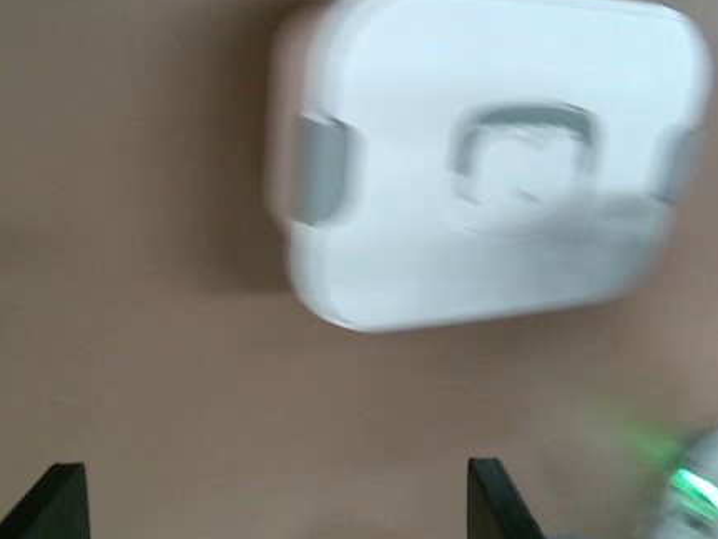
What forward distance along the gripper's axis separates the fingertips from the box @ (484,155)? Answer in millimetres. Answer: About 286 mm
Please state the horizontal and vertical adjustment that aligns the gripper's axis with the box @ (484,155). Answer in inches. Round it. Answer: Right 5 in and up 3 in
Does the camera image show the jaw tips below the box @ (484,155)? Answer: Yes
